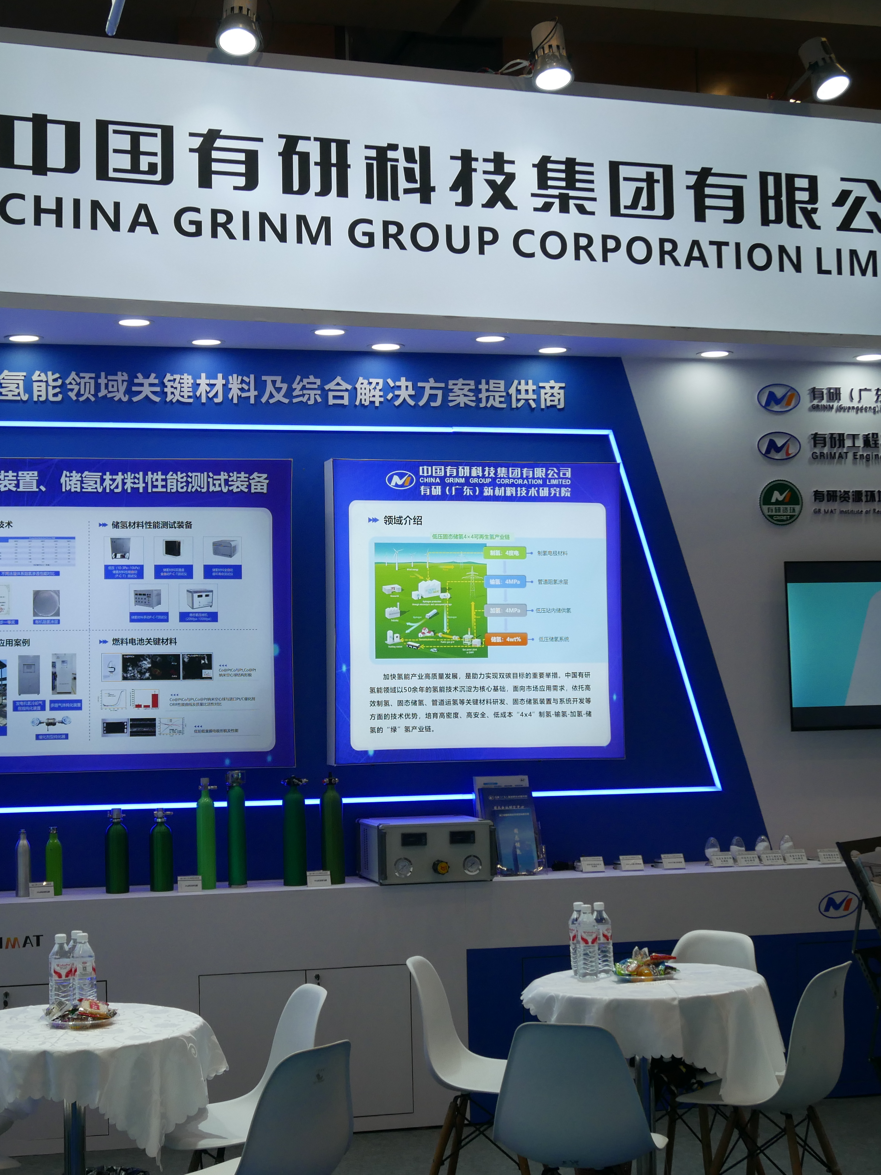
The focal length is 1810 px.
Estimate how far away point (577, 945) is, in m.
5.686
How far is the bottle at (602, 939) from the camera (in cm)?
571.2
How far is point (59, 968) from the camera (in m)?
5.120
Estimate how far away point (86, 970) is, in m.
5.134
